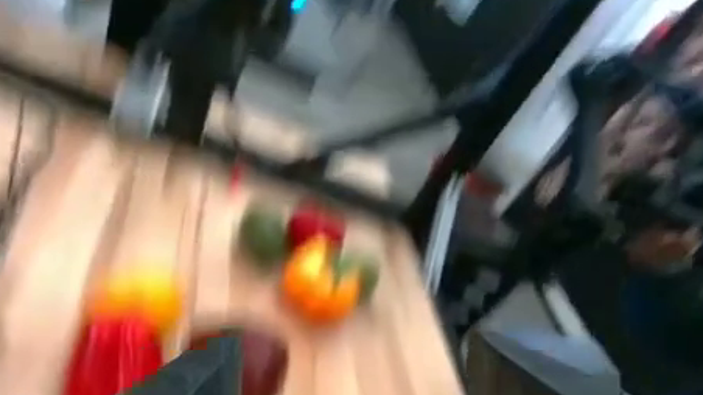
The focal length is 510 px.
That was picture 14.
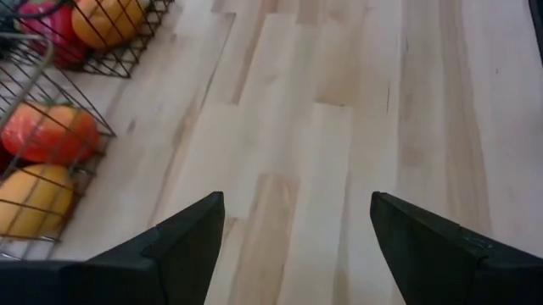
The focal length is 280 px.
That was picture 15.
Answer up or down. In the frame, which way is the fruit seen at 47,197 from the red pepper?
down
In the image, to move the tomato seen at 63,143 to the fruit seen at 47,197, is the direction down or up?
down
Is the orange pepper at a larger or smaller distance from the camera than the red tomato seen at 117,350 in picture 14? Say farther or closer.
farther
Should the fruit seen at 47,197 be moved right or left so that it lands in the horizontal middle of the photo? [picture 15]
right
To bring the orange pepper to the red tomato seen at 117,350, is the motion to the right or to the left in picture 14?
left
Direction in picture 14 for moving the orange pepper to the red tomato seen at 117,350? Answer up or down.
down
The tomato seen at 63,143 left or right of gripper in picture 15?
left
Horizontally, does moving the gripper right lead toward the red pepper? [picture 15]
no
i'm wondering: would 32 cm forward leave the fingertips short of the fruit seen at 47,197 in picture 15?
no
